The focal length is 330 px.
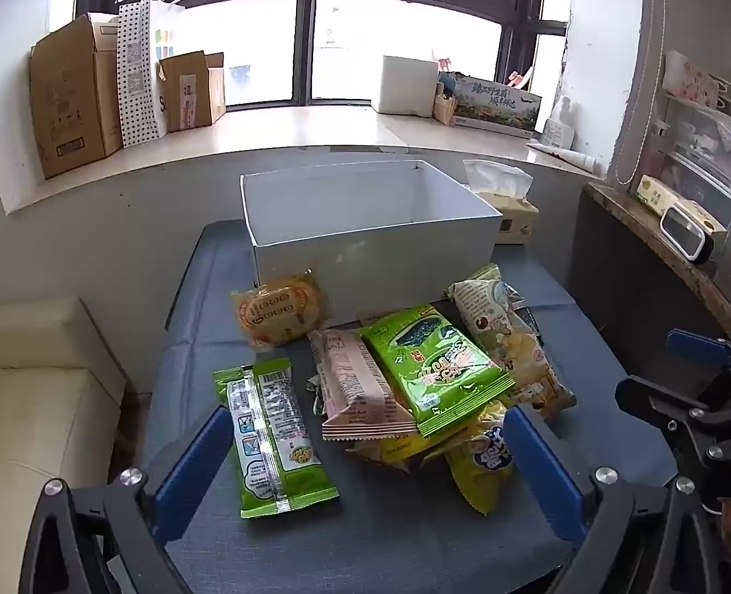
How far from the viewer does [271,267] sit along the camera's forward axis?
0.951 ft

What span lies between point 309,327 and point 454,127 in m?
0.727

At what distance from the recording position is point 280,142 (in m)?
0.521

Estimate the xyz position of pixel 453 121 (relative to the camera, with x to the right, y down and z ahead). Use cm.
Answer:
(23.9, -48.9, 78.7)

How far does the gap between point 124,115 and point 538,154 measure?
3.388 feet

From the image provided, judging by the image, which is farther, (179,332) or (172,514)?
(179,332)

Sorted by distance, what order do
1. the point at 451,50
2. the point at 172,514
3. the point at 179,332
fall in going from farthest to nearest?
1. the point at 451,50
2. the point at 179,332
3. the point at 172,514

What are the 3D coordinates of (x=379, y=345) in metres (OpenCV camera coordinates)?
(0.013, 0.044, 0.294)

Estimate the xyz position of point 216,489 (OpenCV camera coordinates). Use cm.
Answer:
(-12.5, 15.8, 21.7)

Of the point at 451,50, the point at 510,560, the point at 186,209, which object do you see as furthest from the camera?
the point at 451,50

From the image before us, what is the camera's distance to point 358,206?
1.667 ft

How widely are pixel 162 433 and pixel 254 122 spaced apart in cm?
71.6

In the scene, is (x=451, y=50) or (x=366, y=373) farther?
(x=451, y=50)

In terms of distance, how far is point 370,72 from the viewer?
89.9cm

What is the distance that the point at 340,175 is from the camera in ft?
1.535

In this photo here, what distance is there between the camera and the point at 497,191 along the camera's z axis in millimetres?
517

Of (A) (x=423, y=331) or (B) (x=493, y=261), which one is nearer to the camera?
(A) (x=423, y=331)

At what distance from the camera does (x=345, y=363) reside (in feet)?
0.853

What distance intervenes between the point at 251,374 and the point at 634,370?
1.406m

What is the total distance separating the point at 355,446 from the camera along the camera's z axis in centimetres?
25.1

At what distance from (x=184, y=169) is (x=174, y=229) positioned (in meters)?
0.122

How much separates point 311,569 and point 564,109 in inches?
42.14

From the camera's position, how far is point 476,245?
37.6 cm
